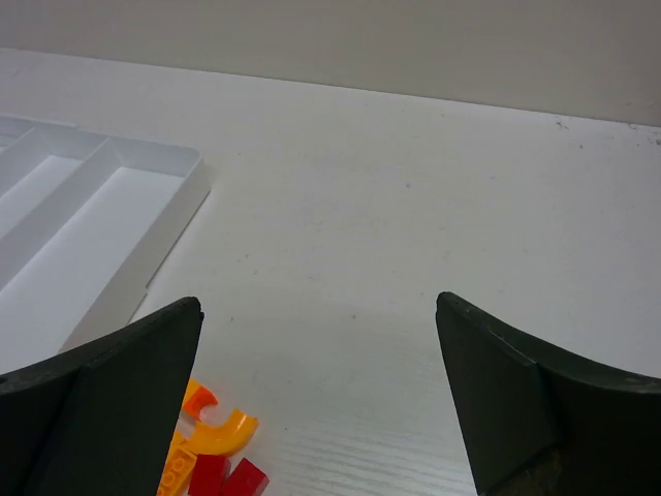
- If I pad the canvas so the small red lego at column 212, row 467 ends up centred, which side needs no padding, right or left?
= right
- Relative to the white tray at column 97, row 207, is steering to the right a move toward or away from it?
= away from
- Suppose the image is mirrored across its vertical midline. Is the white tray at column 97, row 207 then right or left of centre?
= right
